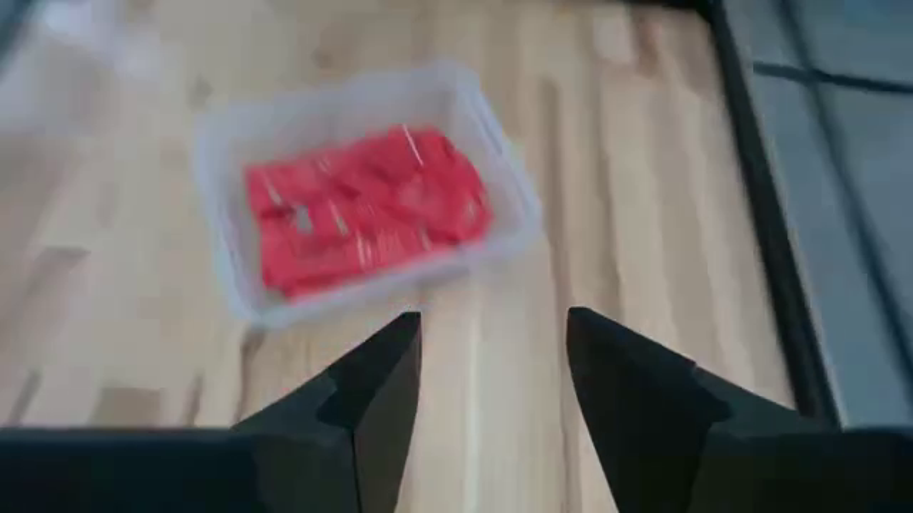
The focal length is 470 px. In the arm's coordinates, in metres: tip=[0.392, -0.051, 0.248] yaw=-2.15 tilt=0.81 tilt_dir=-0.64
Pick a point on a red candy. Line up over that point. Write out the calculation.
Red candy: pixel (368, 207)
Spot straight below the gripper: (446, 436)
Gap right in the image: about -0.068 m
Gap up in the image: about 0.175 m
Image right, in the arm's axes = (cos(yaw), sin(yaw)) = (cos(-2.15), sin(-2.15)) = (-0.547, -0.837)
Image up, in the arm's axes = (-sin(yaw), cos(yaw)) = (0.837, -0.547)
Move = gap right * image right + gap up * image up = -0.068 * (-0.547, -0.837) + 0.175 * (0.837, -0.547) = (0.184, -0.039) m
New position = tip + move = (0.392, -0.051) + (0.184, -0.039) = (0.576, -0.090) m
Length of the move = sqrt(0.184^2 + (-0.039)^2) = 0.188 m
Lined up to begin with (within 0.02 m)? 0.188 >= 0.02, so no
